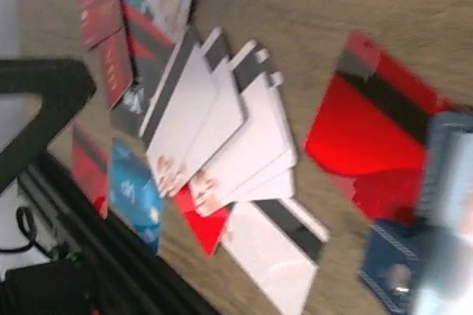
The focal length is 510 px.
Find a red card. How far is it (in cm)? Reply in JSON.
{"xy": [367, 133], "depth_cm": 18.4}
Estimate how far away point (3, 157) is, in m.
0.177
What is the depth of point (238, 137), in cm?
24.3
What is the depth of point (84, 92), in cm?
18.6
